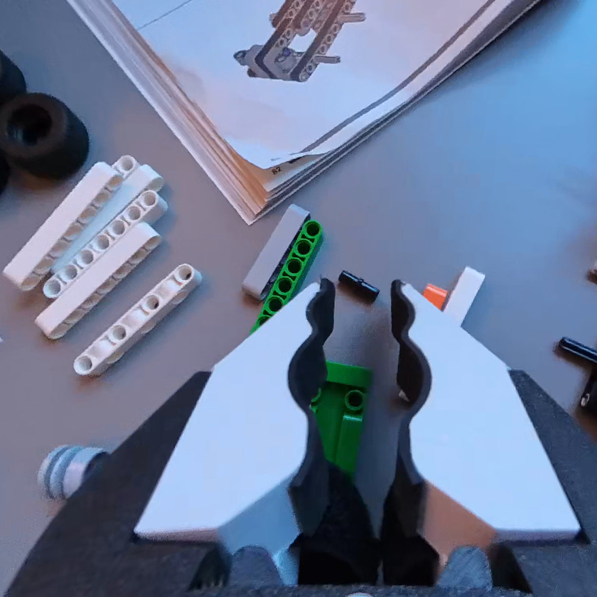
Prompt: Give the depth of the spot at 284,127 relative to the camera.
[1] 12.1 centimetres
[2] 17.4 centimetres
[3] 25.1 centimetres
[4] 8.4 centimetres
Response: [2] 17.4 centimetres

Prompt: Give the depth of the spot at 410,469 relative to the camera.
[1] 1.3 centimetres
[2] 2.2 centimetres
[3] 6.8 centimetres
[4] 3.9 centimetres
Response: [3] 6.8 centimetres

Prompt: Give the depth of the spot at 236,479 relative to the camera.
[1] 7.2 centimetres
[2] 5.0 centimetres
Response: [1] 7.2 centimetres

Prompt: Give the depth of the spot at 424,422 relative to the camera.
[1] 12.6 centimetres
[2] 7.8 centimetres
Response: [2] 7.8 centimetres

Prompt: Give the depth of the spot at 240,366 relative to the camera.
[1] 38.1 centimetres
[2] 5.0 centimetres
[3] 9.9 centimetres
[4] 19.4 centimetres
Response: [3] 9.9 centimetres

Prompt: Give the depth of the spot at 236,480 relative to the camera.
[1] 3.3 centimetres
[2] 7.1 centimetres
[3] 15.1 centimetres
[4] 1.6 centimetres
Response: [2] 7.1 centimetres

